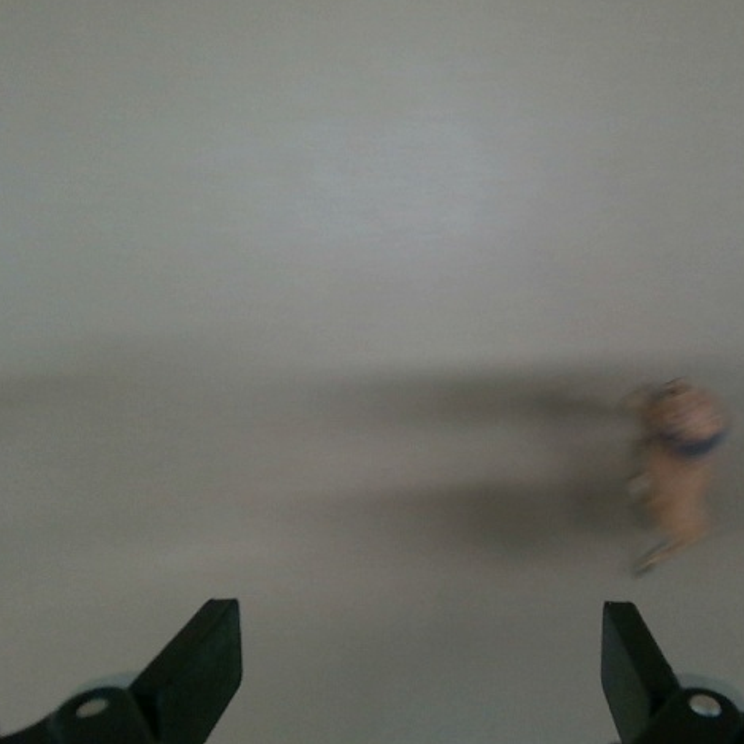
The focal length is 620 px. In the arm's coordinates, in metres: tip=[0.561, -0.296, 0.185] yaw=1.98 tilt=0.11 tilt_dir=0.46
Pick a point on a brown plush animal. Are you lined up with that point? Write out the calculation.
Brown plush animal: at (684, 419)
Spot straight below the gripper: (441, 424)
Gap right in the picture ≈ 0.121 m
Gap up in the picture ≈ 0.014 m
Picture right, in the arm's axes = (cos(yaw), sin(yaw)) = (cos(1.98), sin(1.98)) = (-0.398, 0.917)
Picture up, in the arm's axes = (-sin(yaw), cos(yaw)) = (-0.917, -0.398)
Move = gap right × picture right + gap up × picture up = 0.121 × (-0.398, 0.917) + 0.014 × (-0.917, -0.398) = (-0.061, 0.105) m
Goal = tip + move = (0.561, -0.296) + (-0.061, 0.105) = (0.500, -0.191) m
Distance to move = √((-0.061)² + 0.105²) = 0.121 m
Lined up (within 0.02 m)? 0.121 ≥ 0.02, so no
